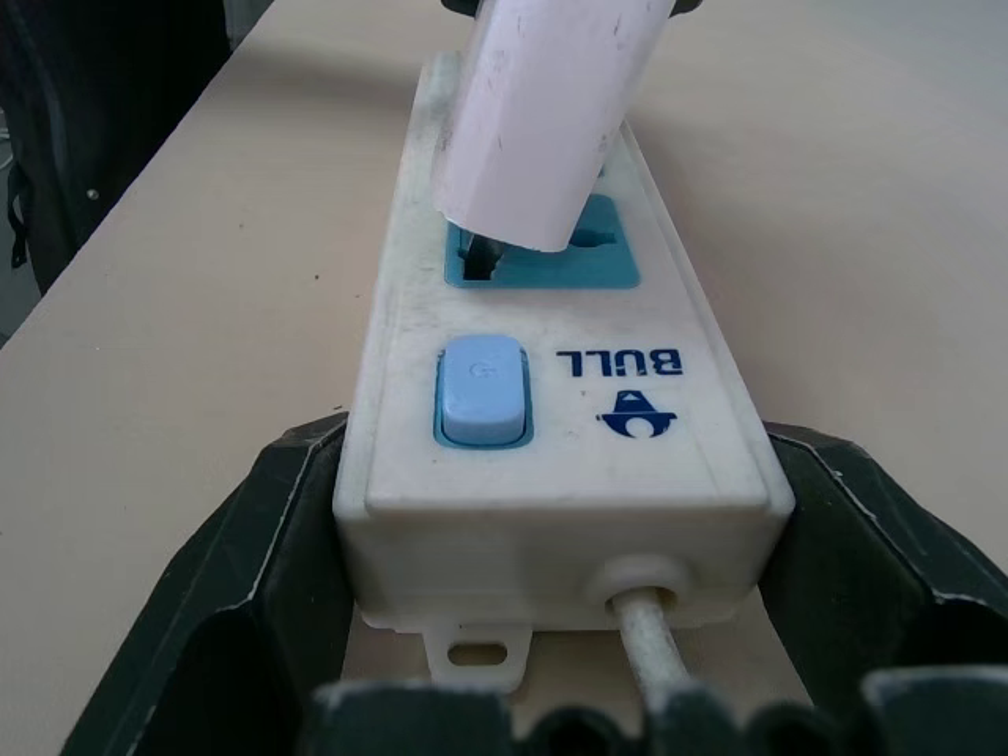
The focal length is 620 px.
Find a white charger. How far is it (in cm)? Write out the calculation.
Location: (536, 112)
Opposite edges: (462, 66), (615, 134)
Apparent size = sqrt((615 - 462)**2 + (134 - 66)**2) = 167 px
Real size ~ 2.3 cm
Depth = focal length * real size / apparent size = 620 * 2.3 / 167 = 8.5 cm
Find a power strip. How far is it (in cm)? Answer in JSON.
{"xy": [555, 413], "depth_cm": 8.2}
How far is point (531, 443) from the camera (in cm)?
7.8
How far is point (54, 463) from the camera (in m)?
0.107
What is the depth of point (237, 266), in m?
0.154
